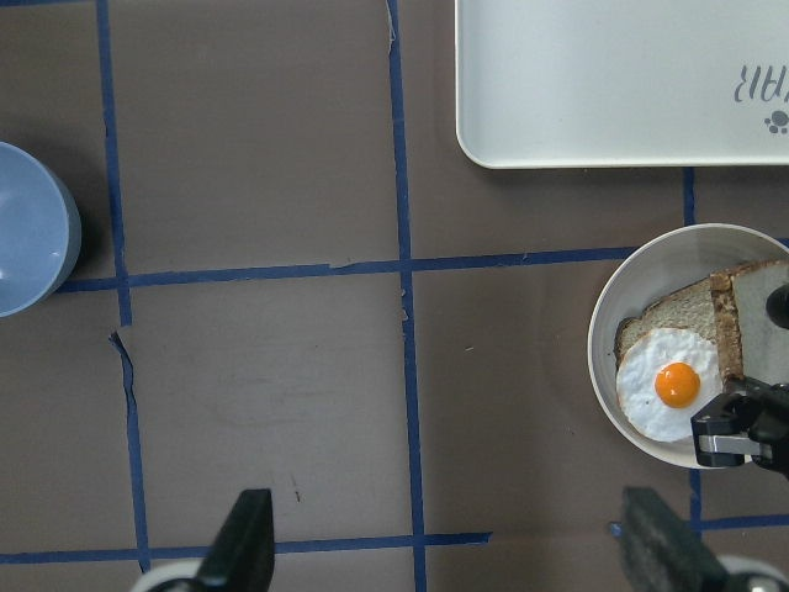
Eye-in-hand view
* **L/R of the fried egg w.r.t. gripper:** Right
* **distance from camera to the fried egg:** 456 mm
